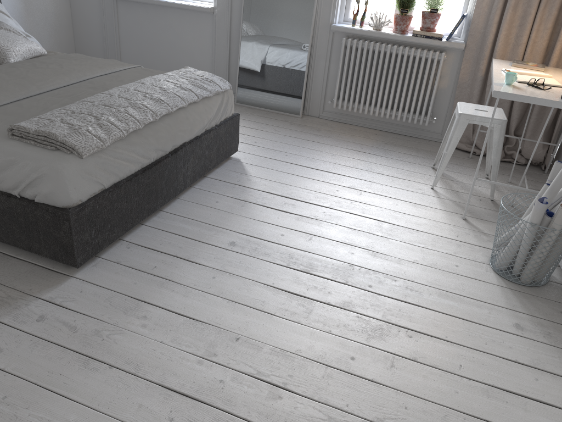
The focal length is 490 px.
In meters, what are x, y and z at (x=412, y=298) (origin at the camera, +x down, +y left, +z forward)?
(0.41, -0.61, 2.24)

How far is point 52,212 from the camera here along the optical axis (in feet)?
6.73

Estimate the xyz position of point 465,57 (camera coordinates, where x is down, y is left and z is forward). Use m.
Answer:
(-1.19, -1.44, 3.81)

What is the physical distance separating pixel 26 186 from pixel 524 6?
3451 millimetres

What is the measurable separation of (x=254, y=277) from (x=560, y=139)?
265cm

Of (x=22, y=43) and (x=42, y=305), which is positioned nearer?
(x=42, y=305)

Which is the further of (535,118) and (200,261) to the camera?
(535,118)

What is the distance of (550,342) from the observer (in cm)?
205

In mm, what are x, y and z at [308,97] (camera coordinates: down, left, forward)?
(-1024, -249, 4463)

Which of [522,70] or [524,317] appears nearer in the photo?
[524,317]

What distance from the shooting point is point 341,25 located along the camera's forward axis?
4105mm

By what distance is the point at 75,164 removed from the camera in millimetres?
2024

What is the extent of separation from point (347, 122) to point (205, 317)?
2867 mm

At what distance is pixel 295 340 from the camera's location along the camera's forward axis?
1.93 m

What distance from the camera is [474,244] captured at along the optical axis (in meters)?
2.71

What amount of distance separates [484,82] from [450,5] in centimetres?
68

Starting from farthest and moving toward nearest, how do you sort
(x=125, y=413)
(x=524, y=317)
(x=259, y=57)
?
(x=259, y=57) → (x=524, y=317) → (x=125, y=413)

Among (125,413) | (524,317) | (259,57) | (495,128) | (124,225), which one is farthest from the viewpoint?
(259,57)

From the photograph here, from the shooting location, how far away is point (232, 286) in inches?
86.6

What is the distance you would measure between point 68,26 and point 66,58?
2240mm

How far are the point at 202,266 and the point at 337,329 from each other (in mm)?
712

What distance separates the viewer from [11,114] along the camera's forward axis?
2331mm

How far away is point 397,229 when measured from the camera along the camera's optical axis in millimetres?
2782
